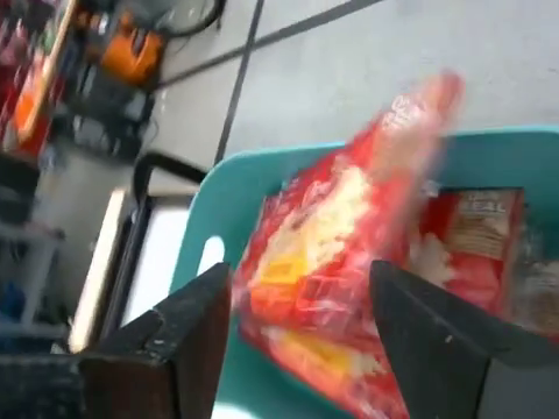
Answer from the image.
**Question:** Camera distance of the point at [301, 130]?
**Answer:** 161cm

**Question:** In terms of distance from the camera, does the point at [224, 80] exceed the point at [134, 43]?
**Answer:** no

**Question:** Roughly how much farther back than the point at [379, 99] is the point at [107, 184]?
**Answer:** 147cm

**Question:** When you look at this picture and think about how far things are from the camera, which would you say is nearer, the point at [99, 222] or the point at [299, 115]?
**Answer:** the point at [299, 115]

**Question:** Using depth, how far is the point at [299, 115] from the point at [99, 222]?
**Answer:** 187cm

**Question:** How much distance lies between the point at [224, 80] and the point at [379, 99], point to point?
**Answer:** 109cm

